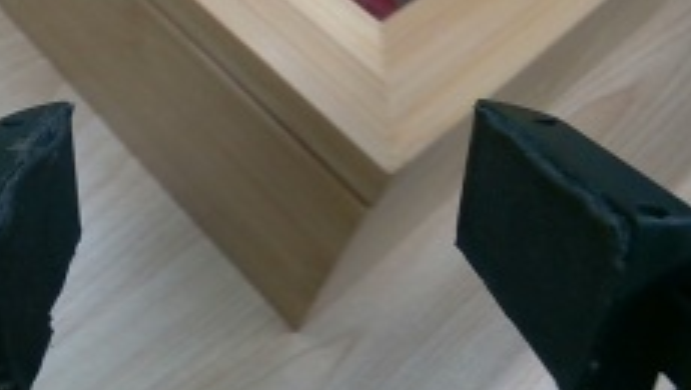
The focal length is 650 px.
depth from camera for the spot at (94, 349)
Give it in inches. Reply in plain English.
From the viewpoint of this photo, the spot at (94, 349) is 6.5 inches away.
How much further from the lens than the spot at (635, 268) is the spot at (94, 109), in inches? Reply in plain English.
Subtracting the depth of the spot at (635, 268) from that of the spot at (94, 109) gives 4.8 inches.
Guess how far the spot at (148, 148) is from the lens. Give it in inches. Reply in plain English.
In this image, the depth of the spot at (148, 148) is roughly 7.2 inches.
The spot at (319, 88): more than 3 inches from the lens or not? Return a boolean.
true
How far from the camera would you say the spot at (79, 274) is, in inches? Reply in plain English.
From the viewpoint of this photo, the spot at (79, 274) is 6.9 inches away.
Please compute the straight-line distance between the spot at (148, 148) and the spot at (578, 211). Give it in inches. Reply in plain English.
From the spot at (148, 148) to the spot at (578, 211) it is 5.2 inches.
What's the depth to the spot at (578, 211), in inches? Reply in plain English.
The camera is separated from the spot at (578, 211) by 3.2 inches.
